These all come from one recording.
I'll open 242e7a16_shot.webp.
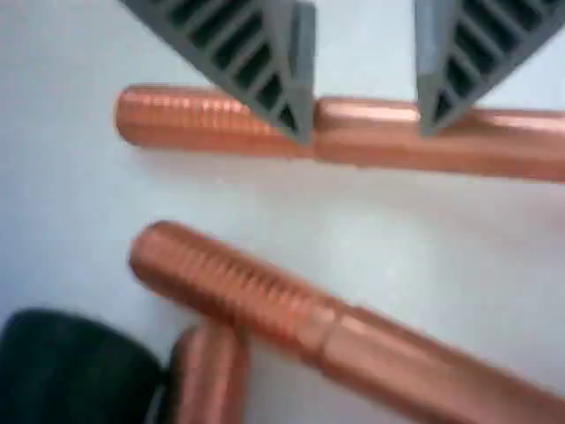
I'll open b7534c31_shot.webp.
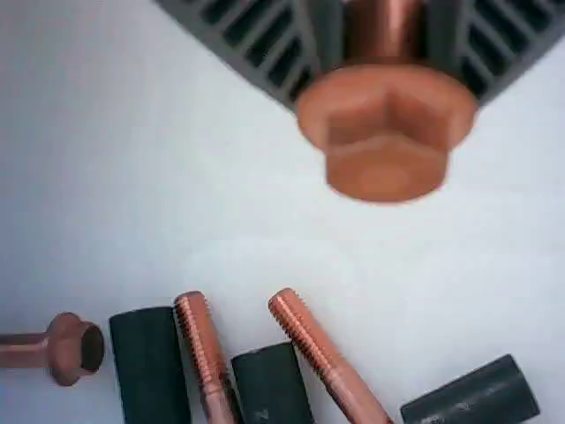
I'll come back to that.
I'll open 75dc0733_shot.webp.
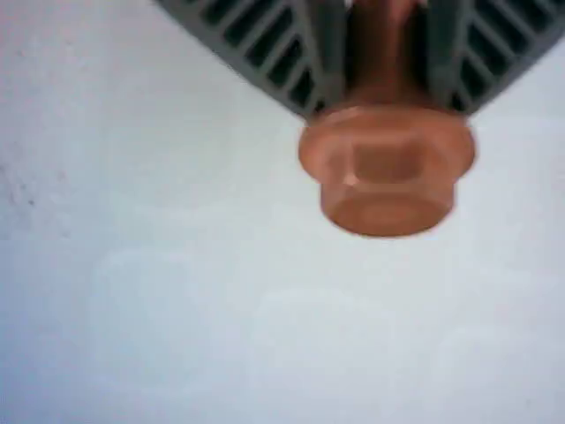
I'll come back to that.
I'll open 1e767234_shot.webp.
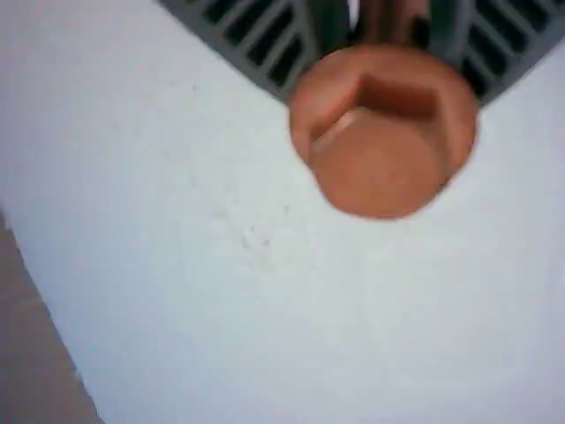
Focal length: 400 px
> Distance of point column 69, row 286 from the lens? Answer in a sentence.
The camera is 8.9 inches from point column 69, row 286.
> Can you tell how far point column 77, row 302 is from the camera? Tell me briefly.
Roughly 8.8 inches.
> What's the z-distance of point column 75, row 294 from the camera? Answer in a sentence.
It's roughly 8.9 inches from the lens.
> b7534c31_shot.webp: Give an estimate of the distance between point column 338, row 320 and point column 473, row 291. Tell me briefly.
Around 3.8 inches, point to point.
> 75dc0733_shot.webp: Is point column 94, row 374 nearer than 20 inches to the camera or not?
Yes
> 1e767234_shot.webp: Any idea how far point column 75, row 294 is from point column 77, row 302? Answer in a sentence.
My estimate is 0.2 inches.
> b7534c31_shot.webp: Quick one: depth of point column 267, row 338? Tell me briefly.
Somewhere near 10.8 inches.
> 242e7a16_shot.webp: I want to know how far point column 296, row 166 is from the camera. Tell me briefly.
Around 5.3 inches.
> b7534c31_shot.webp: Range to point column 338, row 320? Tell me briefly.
10.9 inches from the camera.
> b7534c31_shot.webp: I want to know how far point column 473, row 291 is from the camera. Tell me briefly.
Roughly 10.9 inches from the viewpoint.
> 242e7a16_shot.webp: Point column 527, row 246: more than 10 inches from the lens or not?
No
